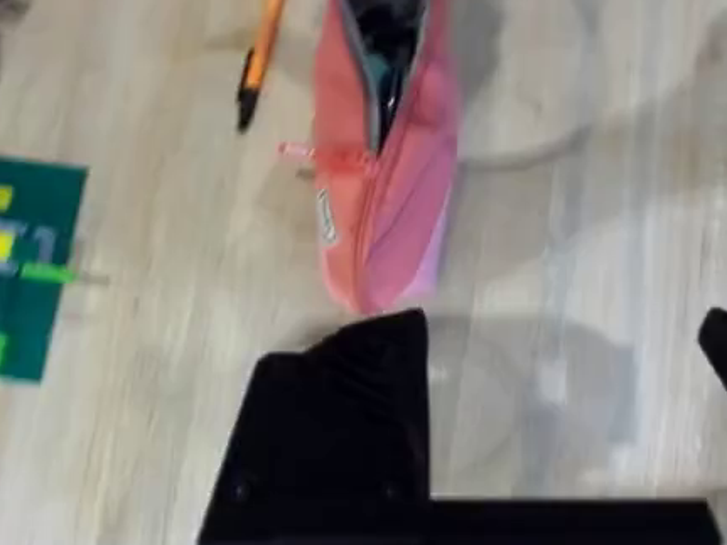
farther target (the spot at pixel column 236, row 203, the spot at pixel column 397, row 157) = the spot at pixel column 236, row 203
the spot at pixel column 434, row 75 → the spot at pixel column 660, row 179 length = 188 mm
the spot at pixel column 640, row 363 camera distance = 409 mm
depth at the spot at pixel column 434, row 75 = 373 mm
